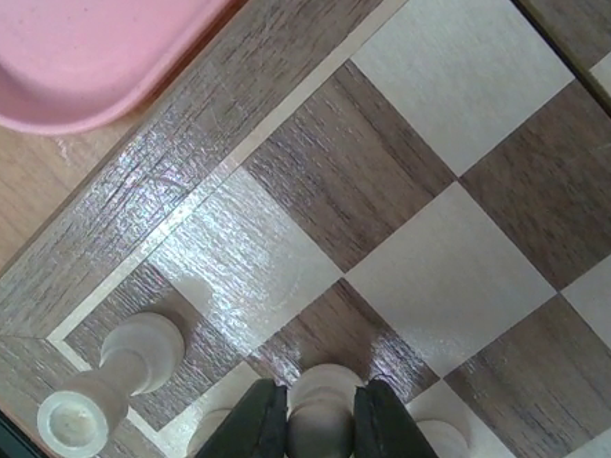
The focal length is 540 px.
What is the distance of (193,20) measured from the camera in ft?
0.406

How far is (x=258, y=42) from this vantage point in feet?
0.335

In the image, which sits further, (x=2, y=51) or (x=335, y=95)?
(x=2, y=51)

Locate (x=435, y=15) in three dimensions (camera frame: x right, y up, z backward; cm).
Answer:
(2.4, 3.9, -9.6)

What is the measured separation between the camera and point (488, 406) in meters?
0.114

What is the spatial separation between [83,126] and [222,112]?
0.038 meters

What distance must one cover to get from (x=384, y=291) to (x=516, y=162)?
0.119ft

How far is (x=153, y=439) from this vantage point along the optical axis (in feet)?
0.424

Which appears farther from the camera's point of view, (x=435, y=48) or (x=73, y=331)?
(x=73, y=331)

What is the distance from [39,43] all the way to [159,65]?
0.125 ft

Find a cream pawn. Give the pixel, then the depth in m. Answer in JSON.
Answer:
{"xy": [322, 395], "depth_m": 0.099}

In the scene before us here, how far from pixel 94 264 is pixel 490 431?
9.3cm

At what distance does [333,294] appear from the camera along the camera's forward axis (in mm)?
113

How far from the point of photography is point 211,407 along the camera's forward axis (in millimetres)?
124

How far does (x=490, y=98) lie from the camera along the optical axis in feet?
0.322

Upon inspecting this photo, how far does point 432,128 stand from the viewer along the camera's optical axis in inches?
3.99

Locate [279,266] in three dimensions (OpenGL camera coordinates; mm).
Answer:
(-5, -8, -113)
